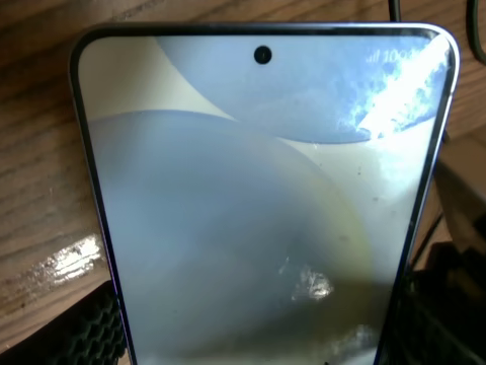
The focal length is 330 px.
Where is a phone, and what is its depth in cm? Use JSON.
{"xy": [260, 126], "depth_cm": 6.7}
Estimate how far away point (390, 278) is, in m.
0.083
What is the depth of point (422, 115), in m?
0.066
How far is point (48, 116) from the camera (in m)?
0.114
